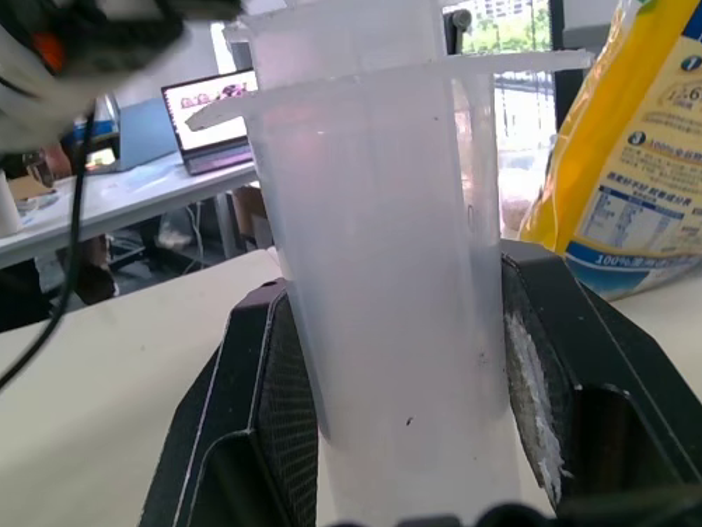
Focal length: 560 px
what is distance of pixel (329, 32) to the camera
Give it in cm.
About 7.1cm.
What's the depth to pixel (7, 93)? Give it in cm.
About 19.7cm.
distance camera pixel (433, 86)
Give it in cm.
About 7.1cm.
